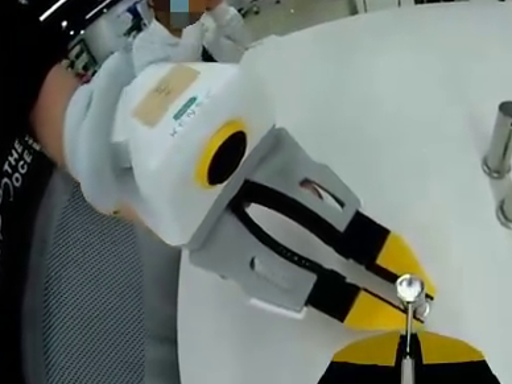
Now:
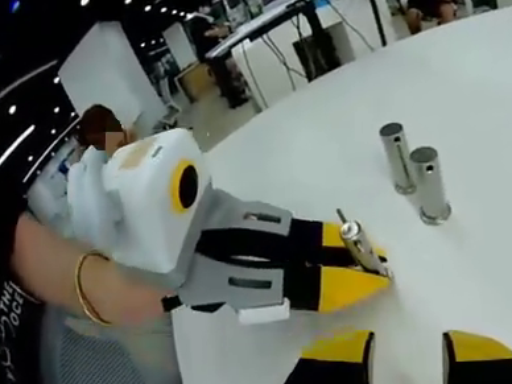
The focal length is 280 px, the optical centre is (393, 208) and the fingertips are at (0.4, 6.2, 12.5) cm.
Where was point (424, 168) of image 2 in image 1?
out of view
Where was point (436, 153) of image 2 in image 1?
out of view
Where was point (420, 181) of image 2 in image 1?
out of view
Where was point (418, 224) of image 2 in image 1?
[492, 220]
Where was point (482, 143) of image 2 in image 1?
out of view
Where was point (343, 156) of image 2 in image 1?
[439, 102]
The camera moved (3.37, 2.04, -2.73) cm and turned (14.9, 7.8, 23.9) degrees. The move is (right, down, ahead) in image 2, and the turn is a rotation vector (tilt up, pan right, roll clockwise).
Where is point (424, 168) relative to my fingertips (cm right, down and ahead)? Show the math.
Match in image 1: out of view, so can't triangulate
Depth ≈ 18.5 cm
Right of the camera = (x − centre x) × depth ÷ focal length = (424 − 393) × 18.5 ÷ 280 = 2.0 cm
Down from the camera = (y − centre y) × depth ÷ focal length = (168 − 208) × 18.5 ÷ 280 = -2.6 cm
Offset = (right, down, depth) − fingertips = (2.0, -2.6, 18.5) − (0.4, 6.2, 12.5) = (1.6, -8.8, 6.0) cm
Would the fingertips close on that exact spot? no
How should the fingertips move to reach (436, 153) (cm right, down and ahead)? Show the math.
Match in image 1: out of view, so can't triangulate
Depth ≈ 18.5 cm
Right of the camera = (x − centre x) × depth ÷ focal length = (436 − 393) × 18.5 ÷ 280 = 2.8 cm
Down from the camera = (y − centre y) × depth ÷ focal length = (153 − 208) × 18.5 ÷ 280 = -3.6 cm
Offset = (right, down, depth) − fingertips = (2.8, -3.6, 18.5) − (0.4, 6.2, 12.5) = (2.4, -9.8, 6.0) cm
Would the fingertips close on that exact spot? no
